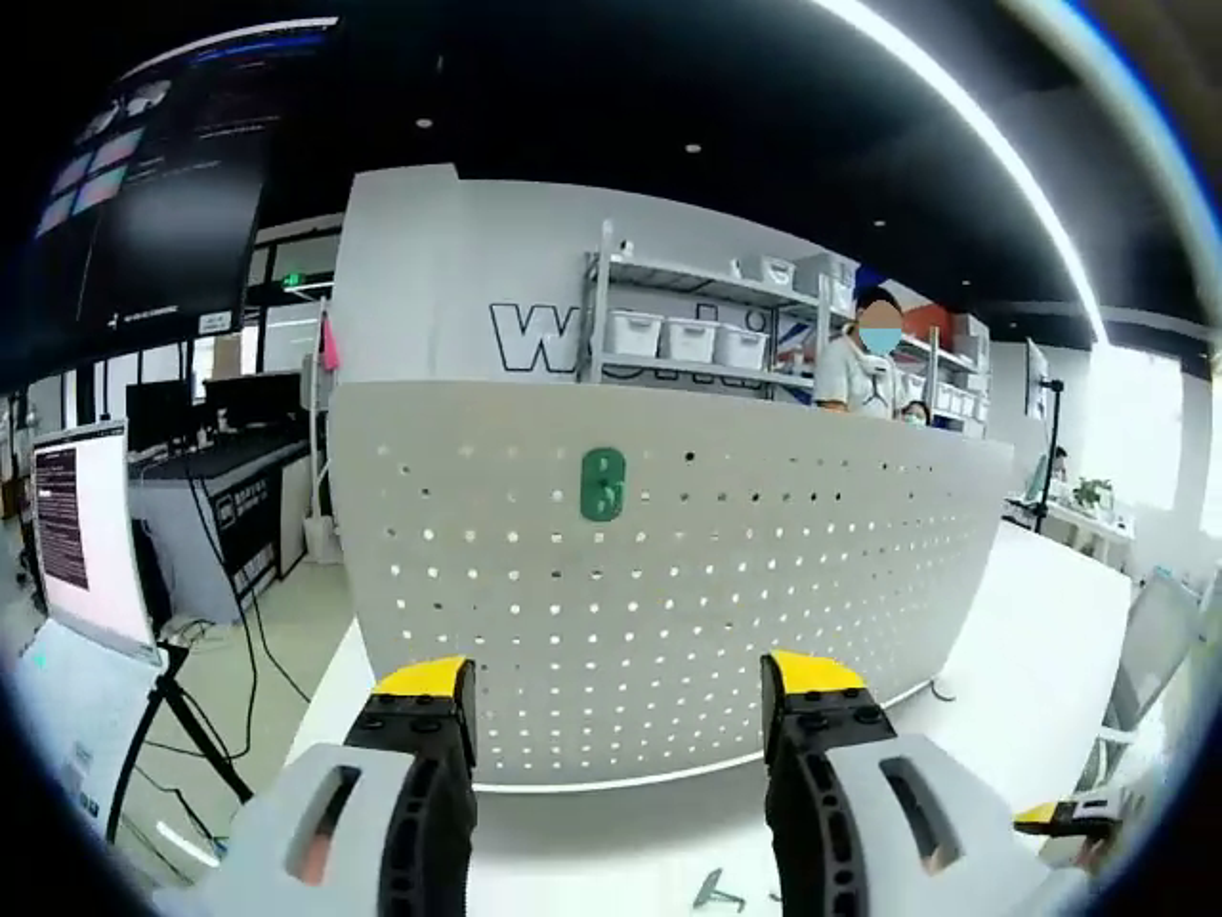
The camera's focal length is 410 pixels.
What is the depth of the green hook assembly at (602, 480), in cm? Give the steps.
Actual span ≈ 4.5 cm
Edges: (602, 447), (602, 522)
Span in the image = 522 - 447 = 75 px
Distance = focal length × actual span / span in the image = 410 × 4.5 / 75 = 24.6 cm
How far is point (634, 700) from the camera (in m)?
0.283
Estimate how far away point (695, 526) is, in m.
0.254
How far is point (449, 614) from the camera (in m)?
0.237
